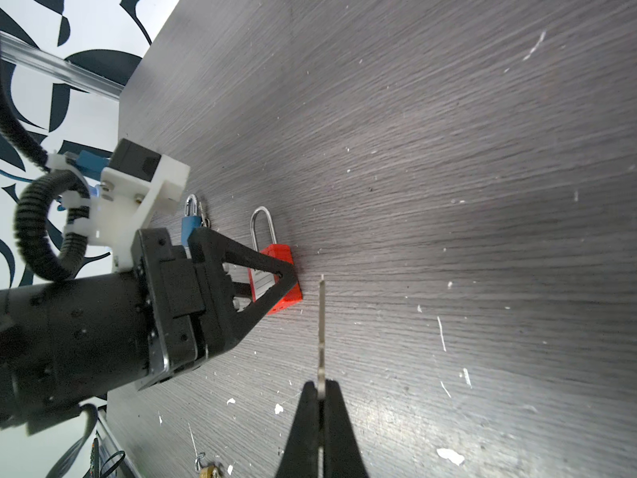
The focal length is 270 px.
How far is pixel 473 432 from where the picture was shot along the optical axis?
5.11 inches

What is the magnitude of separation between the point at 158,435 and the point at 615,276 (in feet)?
1.69

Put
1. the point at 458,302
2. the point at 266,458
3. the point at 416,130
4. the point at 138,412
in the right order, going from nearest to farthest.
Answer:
the point at 458,302
the point at 416,130
the point at 266,458
the point at 138,412

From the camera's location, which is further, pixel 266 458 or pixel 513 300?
pixel 266 458

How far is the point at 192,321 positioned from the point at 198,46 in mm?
390

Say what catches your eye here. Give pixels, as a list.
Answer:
- brass padlock (209, 471)

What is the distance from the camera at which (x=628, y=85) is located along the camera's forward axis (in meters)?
0.10

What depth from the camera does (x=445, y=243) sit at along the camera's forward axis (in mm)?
145

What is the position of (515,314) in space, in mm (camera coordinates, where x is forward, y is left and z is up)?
(122, -91, -33)

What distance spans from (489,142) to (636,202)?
58 mm

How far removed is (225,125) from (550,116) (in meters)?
0.30

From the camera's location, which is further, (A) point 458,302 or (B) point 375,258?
(B) point 375,258

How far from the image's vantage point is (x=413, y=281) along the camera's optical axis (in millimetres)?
155

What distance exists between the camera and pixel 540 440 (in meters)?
0.11

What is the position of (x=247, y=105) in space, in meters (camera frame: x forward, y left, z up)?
(0.286, 0.076, 0.132)

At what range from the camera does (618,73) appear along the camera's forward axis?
4.17 inches

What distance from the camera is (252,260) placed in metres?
0.18

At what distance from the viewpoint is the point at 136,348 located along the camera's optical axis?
0.13 metres
